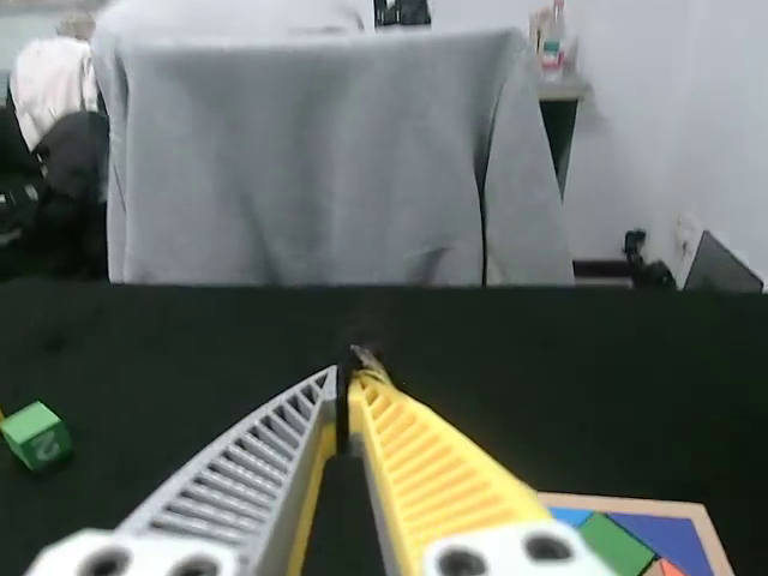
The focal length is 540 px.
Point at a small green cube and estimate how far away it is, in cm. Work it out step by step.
Pixel: (35, 436)
Edges: (22, 410), (52, 463)
Size in the image = sqrt((52 - 22)^2 + (463 - 410)^2) = 61 px
Real size: about 4.6 cm
Distance = focal length * real size / size in the image = 540 * 4.6 / 61 = 40.7 cm
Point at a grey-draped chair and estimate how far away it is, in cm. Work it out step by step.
Pixel: (325, 157)
Edges: (111, 143), (546, 143)
Size in the image = 546 - 111 = 435 px
Real size: about 54.9 cm
Distance = focal length * real size / size in the image = 540 * 54.9 / 435 = 68.2 cm
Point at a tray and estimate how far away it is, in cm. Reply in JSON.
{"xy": [708, 528], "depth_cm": 31.1}
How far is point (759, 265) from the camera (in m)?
1.248
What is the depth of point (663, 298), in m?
0.514
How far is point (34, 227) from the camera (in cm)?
157.4
